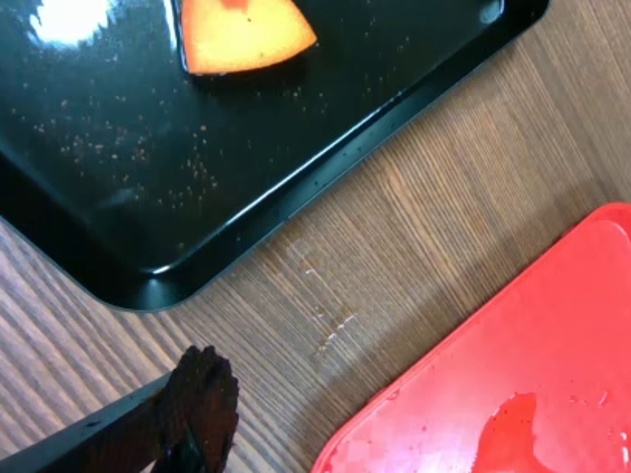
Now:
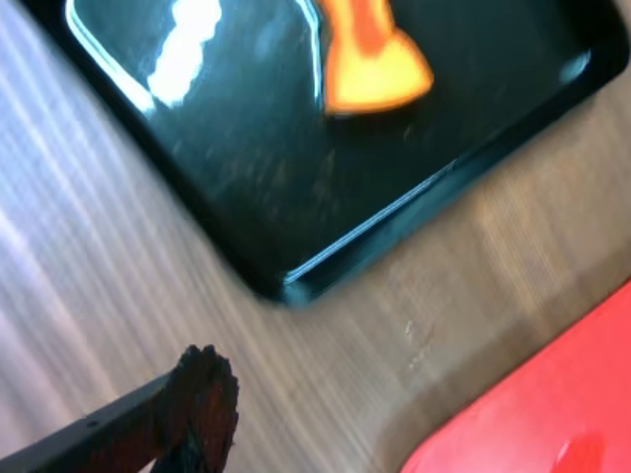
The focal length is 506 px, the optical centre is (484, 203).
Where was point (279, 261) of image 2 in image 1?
[146, 253]
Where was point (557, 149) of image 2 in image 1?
[474, 103]
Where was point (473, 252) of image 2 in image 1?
[384, 221]
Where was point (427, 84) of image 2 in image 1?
[310, 38]
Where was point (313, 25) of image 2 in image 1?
out of view
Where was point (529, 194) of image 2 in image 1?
[445, 155]
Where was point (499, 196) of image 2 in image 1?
[411, 158]
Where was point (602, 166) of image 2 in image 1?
[525, 120]
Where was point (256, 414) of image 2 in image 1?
hidden
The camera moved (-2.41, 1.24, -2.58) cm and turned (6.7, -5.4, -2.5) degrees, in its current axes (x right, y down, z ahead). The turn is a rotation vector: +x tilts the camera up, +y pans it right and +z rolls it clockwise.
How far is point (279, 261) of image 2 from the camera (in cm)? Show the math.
Match in image 1: (146, 253)
Lens distortion: small
Without the rotation = (146, 253) rotated by (-6.7, 5.4, 2.5) degrees = (203, 296)
Parallax in x = 203 - 279 = -76 px
Pixels from centre = 203 - 484 = -281 px
Depth = (focal length * move right - pixels from centre * move ahead) / parallax = (506 * (-2.41) - (-281) * (-2.58)) / (-76) = (-1219.46 - 724.98) / (-76) = -1944.44 / (-76) = 25.6 cm
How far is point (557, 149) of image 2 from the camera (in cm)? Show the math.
Match in image 1: (474, 103)
Lens distortion: small
Without the rotation = (474, 103) rotated by (-6.7, 5.4, 2.5) degrees = (525, 164)
Parallax in x = 525 - 557 = -32 px
Pixels from centre = 525 - 484 = 41 px
Depth = (focal length * move right - pixels from centre * move ahead) / parallax = (506 * (-2.41) - 41 * (-2.58)) / (-32) = (-1219.46 - (-105.78)) / (-32) = -1113.68 / (-32) = 34.8 cm
